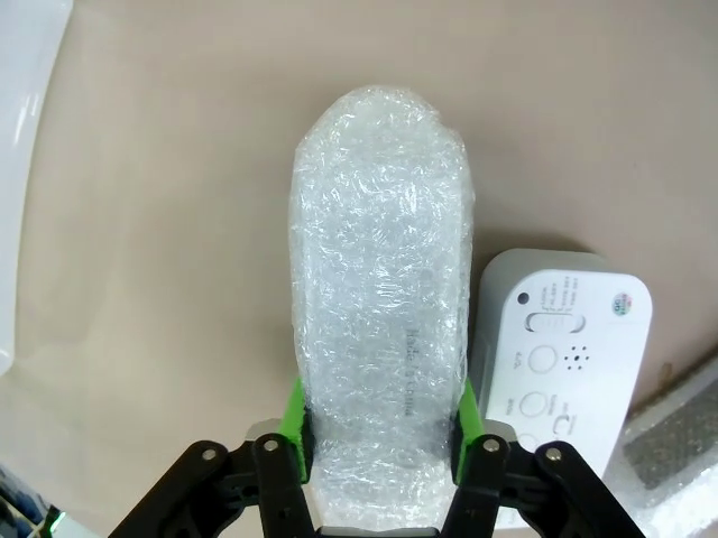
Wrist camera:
Q1. What's the distance between the wrapped clock seen at (381, 258) and the bare clock seen at (561, 348) (inches)?
A1. Roughly 3.4 inches in a straight line.

Q2. Please tell me the depth of the wrapped clock seen at (381, 258) as seen from the camera. Use inches.
A2. I'd estimate 4.4 inches.

Q3. Let me know the depth of the bare clock seen at (561, 348). Use inches.
A3. Maybe 5.7 inches.

Q4. If you measured from the camera, how much farther would the spot at (222, 152) be than the spot at (567, 388) (inches)?
A4. Roughly 1.5 inches farther from the camera.

Q5. So which is further, the spot at (534, 284) or the spot at (252, 376)?
A5. The spot at (252, 376) is the farther one.

Q6. the spot at (385, 379) vs the spot at (490, 393), which is further away
A6. Probably the spot at (490, 393).

Q7. I'd like the distance from the camera to the spot at (248, 155). Use inches.
A7. Roughly 7.3 inches.

Q8. So how far is the spot at (567, 388) from the spot at (222, 152) (inches)?
A8. 7.5 inches or so.

